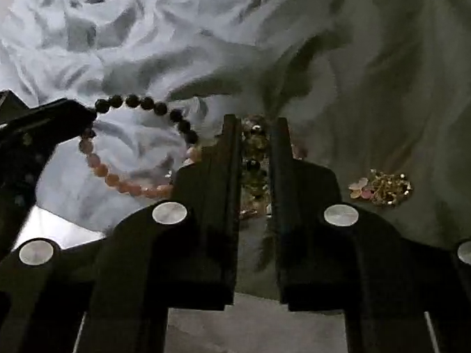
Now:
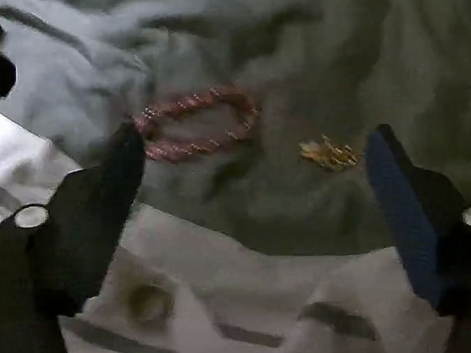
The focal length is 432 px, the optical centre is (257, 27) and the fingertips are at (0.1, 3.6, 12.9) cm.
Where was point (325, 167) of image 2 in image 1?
[378, 205]
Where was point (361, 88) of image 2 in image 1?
[405, 103]
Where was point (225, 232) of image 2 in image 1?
[275, 298]
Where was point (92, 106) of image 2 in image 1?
[138, 190]
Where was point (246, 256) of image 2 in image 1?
[300, 321]
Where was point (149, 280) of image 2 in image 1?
out of view
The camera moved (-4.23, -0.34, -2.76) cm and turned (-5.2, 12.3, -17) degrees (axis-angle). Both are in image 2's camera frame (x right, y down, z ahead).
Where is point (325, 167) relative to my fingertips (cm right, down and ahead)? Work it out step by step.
Match in image 1: (378, 205)
Lens distortion: noticeable, but triangulation still works here
With the camera's turn undone = (378, 205) rotated by (5.2, -12.3, 17) degrees = (233, 170)
Parallax in x = 233 − 325 = -92 px
Pixels from centre = 233 − 257 = -24 px
Depth = (focal length × move right − pixels from centre × move ahead) ÷ parallax = (432 × (-4.23) − (-24) × (-2.76)) ÷ (-92) = (-1827.36 − 66.24) ÷ (-92) = -1893.6 ÷ (-92) = 20.6 cm
Right of the camera ≈ 3.4 cm
Down from the camera ≈ 7.1 cm
From the fingertips = (right, down, depth) − fingertips = (3.4, 7.1, 20.6) − (0.1, 3.6, 12.9) = (3.3, 3.5, 7.7) cm
If I closed now, would that point be between the fingertips? no
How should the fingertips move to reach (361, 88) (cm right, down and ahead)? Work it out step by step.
Match in image 1: (405, 103)
Lens distortion: small
With the camera's turn undone = (405, 103) rotated by (5.2, -12.3, 17) degrees = (286, 85)
Parallax in x = 286 − 361 = -75 px
Pixels from centre = 286 − 257 = 29 px
Depth = (focal length × move right − pixels from centre × move ahead) ÷ parallax = (432 × (-4.23) − 29 × (-2.76)) ÷ (-75) = (-1827.36 − (-80.04)) ÷ (-75) = -1747.32 ÷ (-75) = 23.3 cm
Right of the camera ≈ 5.8 cm
Down from the camera ≈ 3.4 cm
From the fingertips = (right, down, depth) − fingertips = (5.8, 3.4, 23.3) − (0.1, 3.6, 12.9) = (5.7, -0.2, 10.4) cm
If I closed now, would that point be between the fingertips? no
